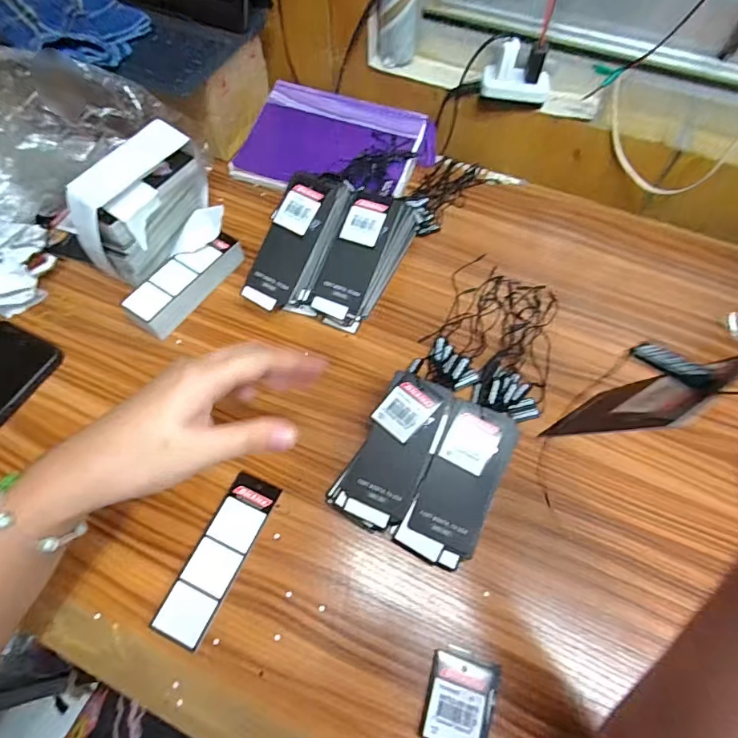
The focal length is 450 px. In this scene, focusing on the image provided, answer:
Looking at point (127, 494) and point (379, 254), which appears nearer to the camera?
point (127, 494)

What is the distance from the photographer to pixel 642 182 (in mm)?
499

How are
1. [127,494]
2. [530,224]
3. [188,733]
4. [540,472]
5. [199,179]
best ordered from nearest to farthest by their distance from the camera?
[127,494], [188,733], [540,472], [199,179], [530,224]

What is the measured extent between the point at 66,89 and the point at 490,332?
1.656 ft

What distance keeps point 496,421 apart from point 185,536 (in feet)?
0.844

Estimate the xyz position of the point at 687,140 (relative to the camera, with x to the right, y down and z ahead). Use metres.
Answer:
(0.345, -0.247, 0.490)

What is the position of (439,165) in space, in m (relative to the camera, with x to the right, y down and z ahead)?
(0.087, -0.252, 0.562)

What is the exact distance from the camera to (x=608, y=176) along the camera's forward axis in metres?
0.522

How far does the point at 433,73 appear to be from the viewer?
0.548 m

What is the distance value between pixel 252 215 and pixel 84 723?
498mm

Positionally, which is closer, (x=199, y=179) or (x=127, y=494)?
(x=127, y=494)

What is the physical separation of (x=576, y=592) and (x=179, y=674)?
28.6cm

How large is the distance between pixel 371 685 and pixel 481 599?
0.096 metres

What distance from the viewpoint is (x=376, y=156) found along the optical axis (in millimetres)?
532

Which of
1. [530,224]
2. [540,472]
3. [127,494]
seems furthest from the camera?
[530,224]

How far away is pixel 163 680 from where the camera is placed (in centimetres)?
30.4

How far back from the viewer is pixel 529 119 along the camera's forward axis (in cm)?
51.3

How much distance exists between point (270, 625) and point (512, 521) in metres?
0.199

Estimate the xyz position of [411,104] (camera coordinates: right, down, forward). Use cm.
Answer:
(5.3, -32.4, 55.5)

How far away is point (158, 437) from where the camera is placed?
8.99 inches

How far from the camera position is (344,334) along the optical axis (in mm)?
441

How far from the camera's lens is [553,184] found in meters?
0.548

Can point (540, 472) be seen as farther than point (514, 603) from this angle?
Yes
